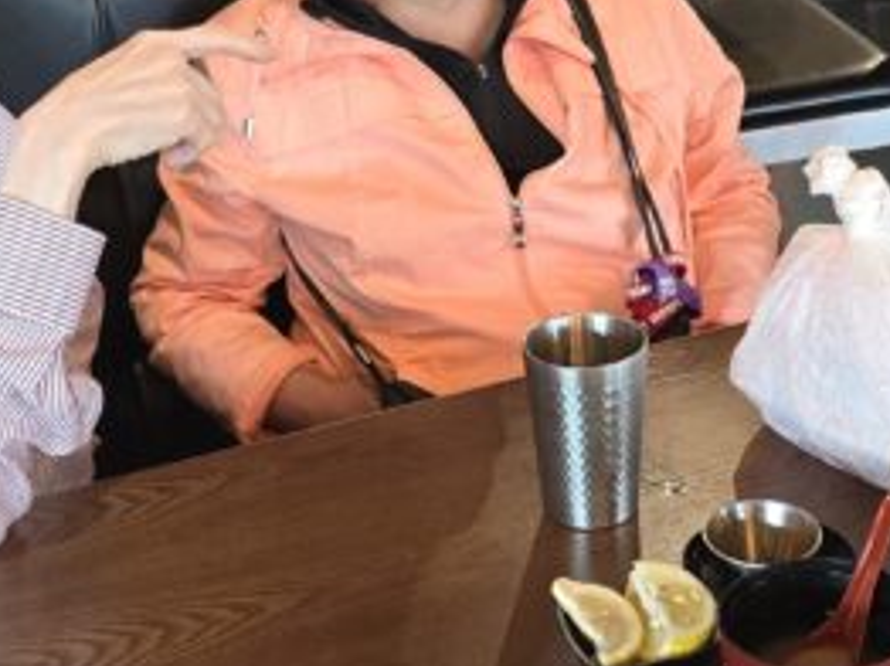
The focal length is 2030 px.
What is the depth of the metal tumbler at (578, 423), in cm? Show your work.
Opposite edges: (588, 312), (588, 533)
Physical size: about 14.4 cm
Size in the image = 533 - 312 = 221 px
Distance = focal length * physical size / size in the image = 2030 * 14.4 / 221 = 132.3 cm
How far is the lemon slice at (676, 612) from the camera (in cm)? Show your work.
Opposite edges: (659, 561), (659, 664)
Physical size: about 6.1 cm
Size in the image = 664 - 561 = 103 px
Distance = focal length * physical size / size in the image = 2030 * 6.1 / 103 = 120.2 cm
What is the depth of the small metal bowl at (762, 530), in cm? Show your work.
Opposite edges: (702, 543), (818, 518)
Physical size: about 7.2 cm
Size in the image = sqrt((818 - 702)^2 + (543 - 518)^2) = 119 px
Distance = focal length * physical size / size in the image = 2030 * 7.2 / 119 = 122.8 cm
